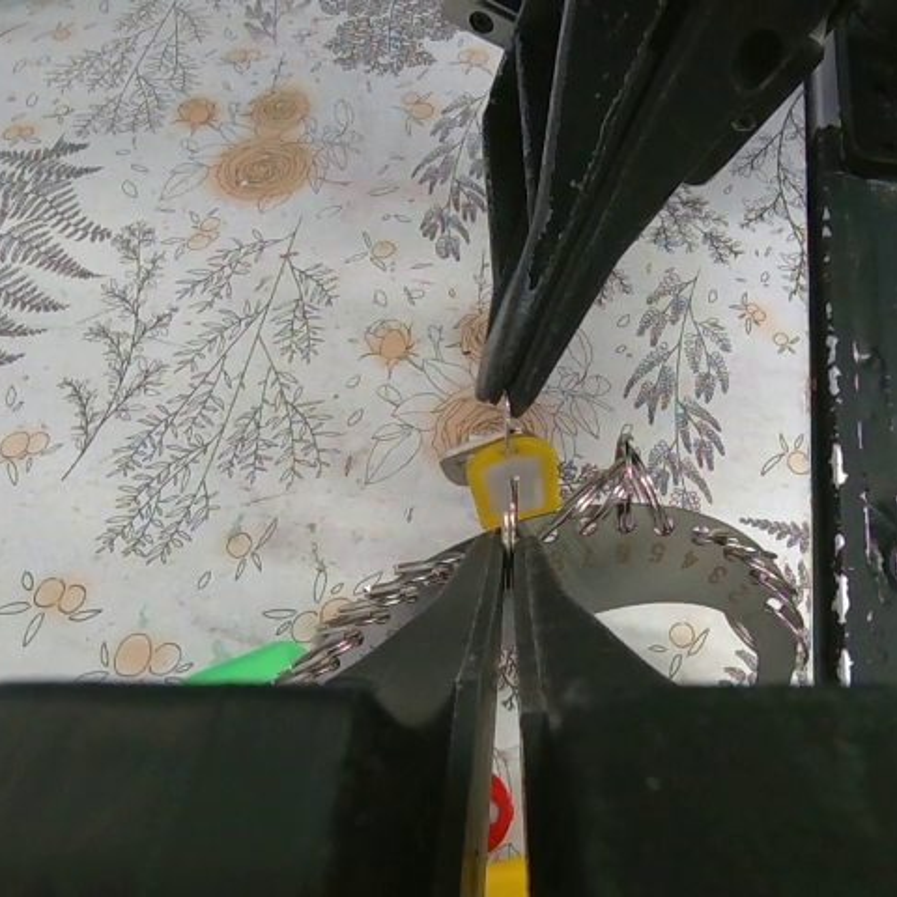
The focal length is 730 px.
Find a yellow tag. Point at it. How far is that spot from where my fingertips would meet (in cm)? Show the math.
Where the fingertips would meet: at (505, 549), depth: about 14.9 cm
Yellow tag: at (529, 462), depth: about 16.1 cm
Forward = object depth - fingertip depth = 16.1 - 14.9 = 1.2 cm
Right of the fingertips: about 0.5 cm
Down from the fingertips: about -1.8 cm
Distance = sqrt(forward^2 + right^2 + down^2) = sqrt(1.2^2 + 0.5^2 + (-1.8)^2) = 2.2 cm
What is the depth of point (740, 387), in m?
0.256
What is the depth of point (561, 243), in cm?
13.7
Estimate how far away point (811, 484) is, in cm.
23.8
